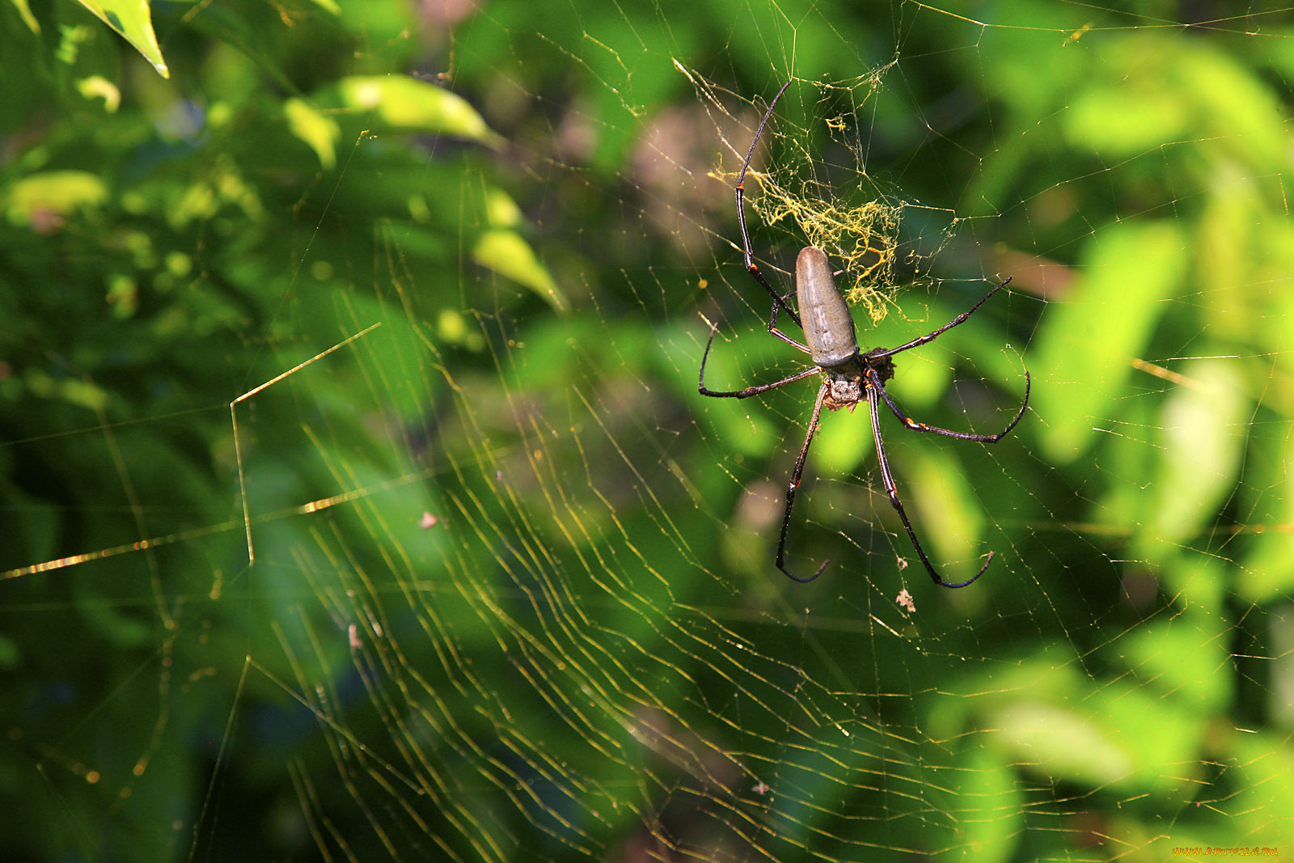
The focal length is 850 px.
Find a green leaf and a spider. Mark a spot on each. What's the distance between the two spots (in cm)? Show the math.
Green leaf: pixel (1103, 330), depth: about 22.8 cm
Spider: pixel (843, 365), depth: about 24.4 cm
Gap in the image plane: about 6.6 cm
Depth gap = 24.4 - 22.8 = 1.6 cm
Total distance = sqrt(gap in the image plane^2 + depth gap^2) = sqrt(6.6^2 + 1.6^2) = 6.8 cm
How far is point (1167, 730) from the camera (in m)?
0.25
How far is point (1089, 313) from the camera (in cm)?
23.0
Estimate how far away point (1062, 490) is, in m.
0.25
